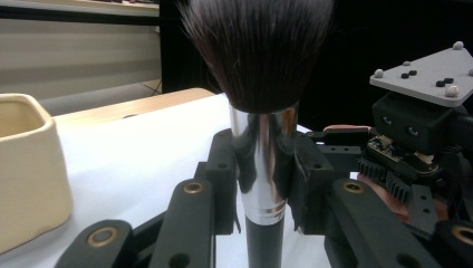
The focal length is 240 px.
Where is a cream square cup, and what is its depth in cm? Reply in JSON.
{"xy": [35, 190], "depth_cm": 19.2}
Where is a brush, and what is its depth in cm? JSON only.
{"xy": [257, 37], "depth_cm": 6.1}
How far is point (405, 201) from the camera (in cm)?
15.6
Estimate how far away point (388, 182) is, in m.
0.167
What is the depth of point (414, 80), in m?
0.156
